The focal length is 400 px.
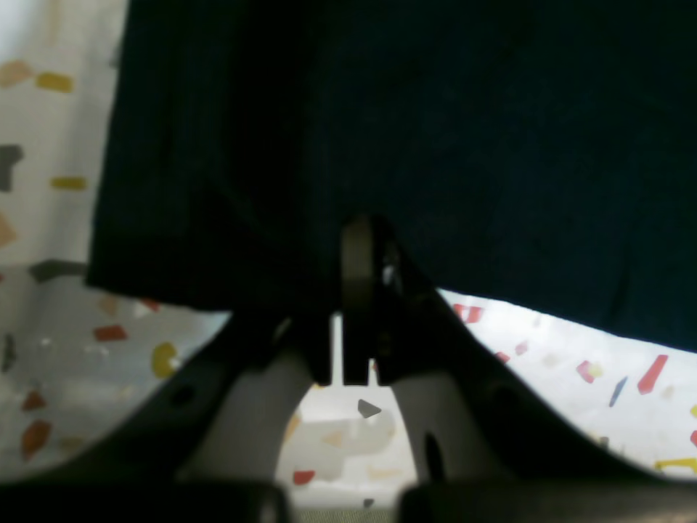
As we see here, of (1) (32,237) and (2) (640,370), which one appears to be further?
(2) (640,370)

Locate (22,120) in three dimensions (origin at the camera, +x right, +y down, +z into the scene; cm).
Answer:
(-9.9, -4.2, 11.8)

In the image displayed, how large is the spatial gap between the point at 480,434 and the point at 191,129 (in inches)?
4.53

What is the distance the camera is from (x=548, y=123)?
0.151m

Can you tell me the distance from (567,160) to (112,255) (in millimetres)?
169

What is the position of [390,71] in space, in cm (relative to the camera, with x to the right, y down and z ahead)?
(1.4, -6.4, 13.3)

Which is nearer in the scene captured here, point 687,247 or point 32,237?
point 32,237

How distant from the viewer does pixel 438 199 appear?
145 mm

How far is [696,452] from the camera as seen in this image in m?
0.196

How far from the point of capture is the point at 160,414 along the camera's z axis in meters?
0.061

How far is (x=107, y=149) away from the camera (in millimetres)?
123

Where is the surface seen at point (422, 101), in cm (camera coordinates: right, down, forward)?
(2.6, -5.6, 13.8)

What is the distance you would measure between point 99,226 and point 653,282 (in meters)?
0.220

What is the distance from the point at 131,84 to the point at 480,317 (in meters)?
0.147

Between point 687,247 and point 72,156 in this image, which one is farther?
point 687,247

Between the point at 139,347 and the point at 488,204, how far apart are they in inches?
5.35

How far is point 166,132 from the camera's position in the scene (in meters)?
0.123

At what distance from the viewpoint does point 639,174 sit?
165 mm

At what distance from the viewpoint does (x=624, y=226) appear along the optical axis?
16.6 centimetres

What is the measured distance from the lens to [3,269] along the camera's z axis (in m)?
0.124
